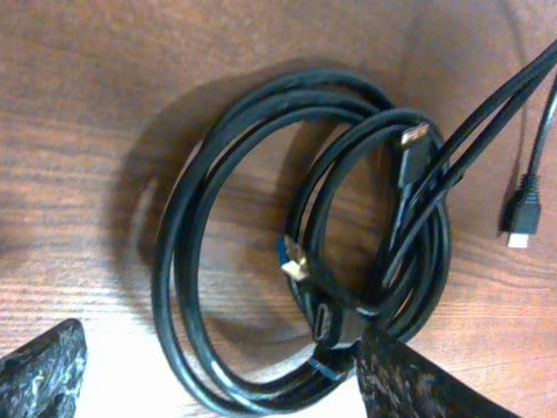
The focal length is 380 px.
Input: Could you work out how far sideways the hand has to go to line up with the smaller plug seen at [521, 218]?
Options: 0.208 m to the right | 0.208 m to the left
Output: 0.208 m to the right
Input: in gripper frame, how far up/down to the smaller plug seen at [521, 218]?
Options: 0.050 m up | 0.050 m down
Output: 0.050 m down
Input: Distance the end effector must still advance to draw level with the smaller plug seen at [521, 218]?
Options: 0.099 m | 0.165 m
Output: 0.165 m
